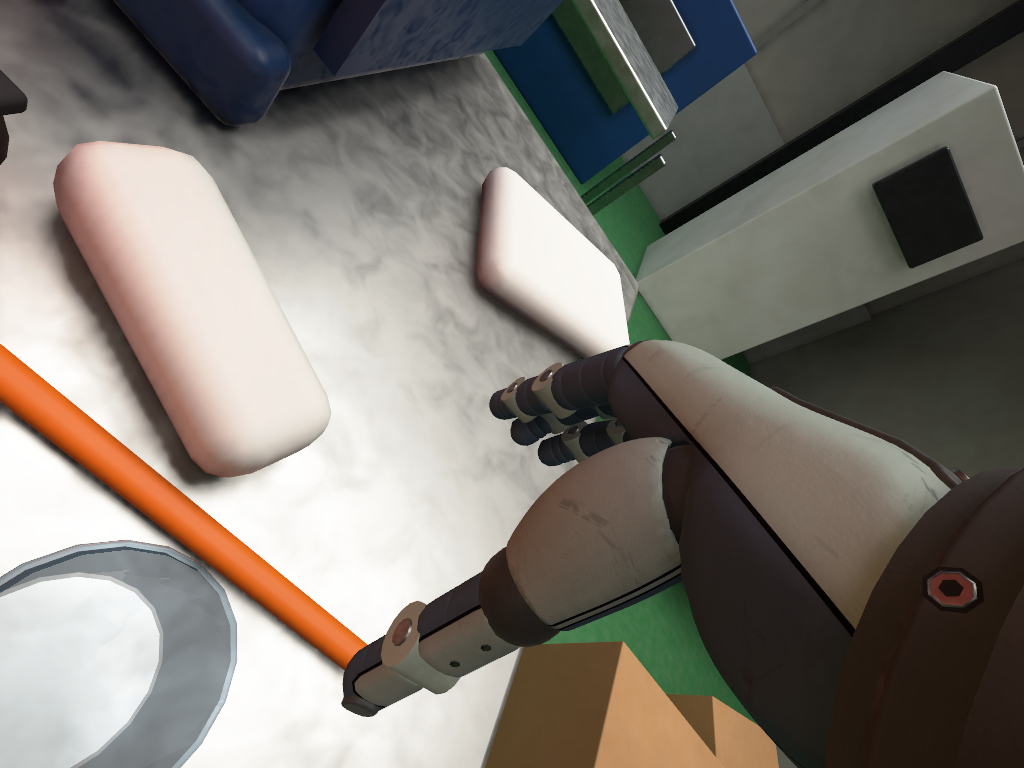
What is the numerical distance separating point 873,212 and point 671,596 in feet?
8.377

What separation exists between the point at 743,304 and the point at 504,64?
2.381 meters

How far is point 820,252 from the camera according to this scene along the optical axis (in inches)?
122.12

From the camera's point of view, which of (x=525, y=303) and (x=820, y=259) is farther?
(x=820, y=259)

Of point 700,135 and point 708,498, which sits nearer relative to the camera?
point 708,498

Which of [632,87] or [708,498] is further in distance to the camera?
[632,87]

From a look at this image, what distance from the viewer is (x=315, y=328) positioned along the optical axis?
1.599 ft

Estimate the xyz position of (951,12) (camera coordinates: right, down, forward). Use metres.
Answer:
(3.191, -2.697, 3.478)

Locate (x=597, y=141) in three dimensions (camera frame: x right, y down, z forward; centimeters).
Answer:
(60.6, -171.8, 339.3)

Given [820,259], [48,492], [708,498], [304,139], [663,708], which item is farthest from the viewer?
[820,259]

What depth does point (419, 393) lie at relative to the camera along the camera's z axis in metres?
0.558

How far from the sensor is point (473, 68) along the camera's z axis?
97.8 centimetres

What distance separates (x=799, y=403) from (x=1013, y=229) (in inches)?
154.44

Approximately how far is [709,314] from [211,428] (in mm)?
3719

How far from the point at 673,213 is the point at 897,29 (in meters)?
1.999

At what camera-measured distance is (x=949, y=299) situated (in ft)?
14.232

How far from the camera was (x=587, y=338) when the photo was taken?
79.8 centimetres

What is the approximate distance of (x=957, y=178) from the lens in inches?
102.47

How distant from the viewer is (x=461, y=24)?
620mm

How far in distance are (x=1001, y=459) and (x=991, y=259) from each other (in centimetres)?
229.8

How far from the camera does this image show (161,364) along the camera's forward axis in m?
0.326

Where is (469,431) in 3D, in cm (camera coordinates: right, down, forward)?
(-5.3, 5.9, 59.5)

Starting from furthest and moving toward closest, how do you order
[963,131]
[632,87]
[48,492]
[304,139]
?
1. [963,131]
2. [632,87]
3. [304,139]
4. [48,492]
